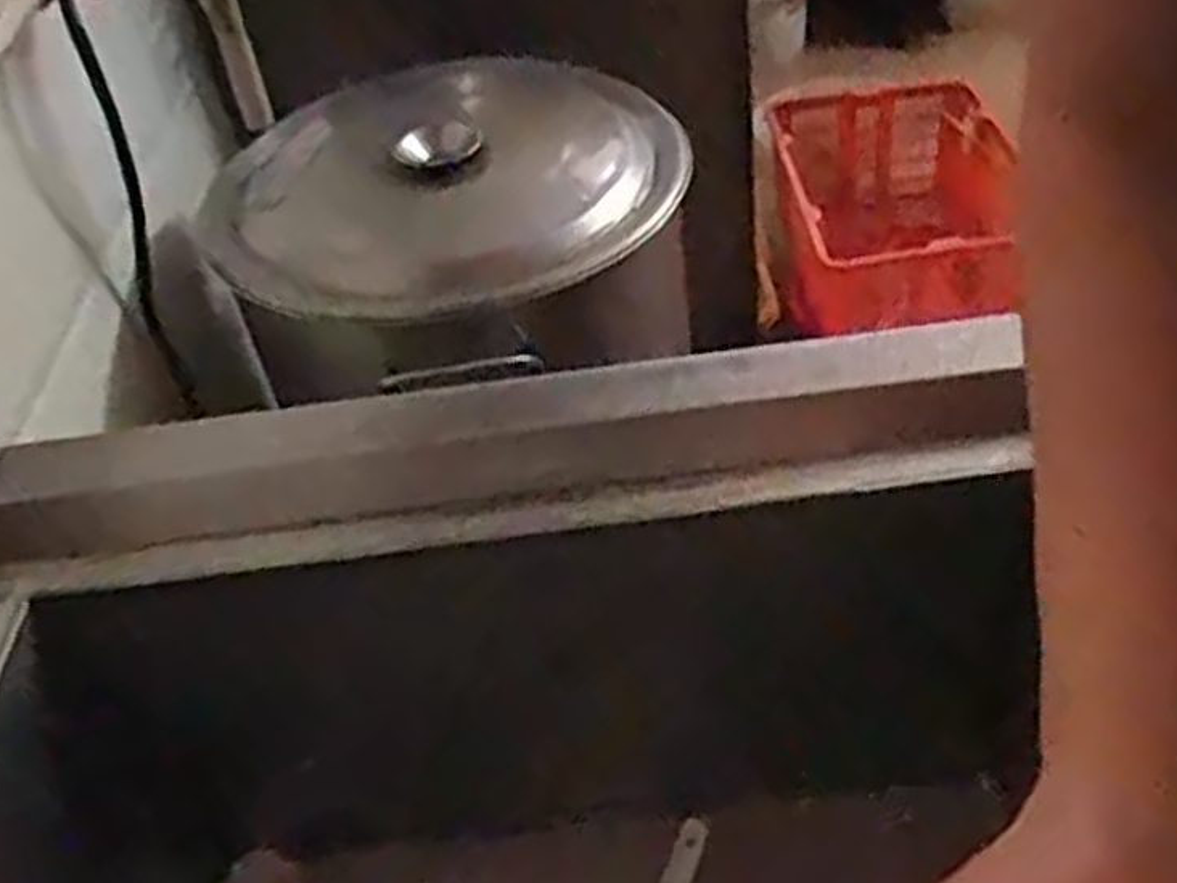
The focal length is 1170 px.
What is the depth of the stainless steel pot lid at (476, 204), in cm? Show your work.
Endpoints: (199, 239), (690, 141)
Actual size ≈ 36.7 cm
Size in the image = sqrt((690 - 199)^2 + (239 - 141)^2) = 501 px
Depth = focal length * actual size / size in the image = 1170 * 36.7 / 501 = 85.7 cm
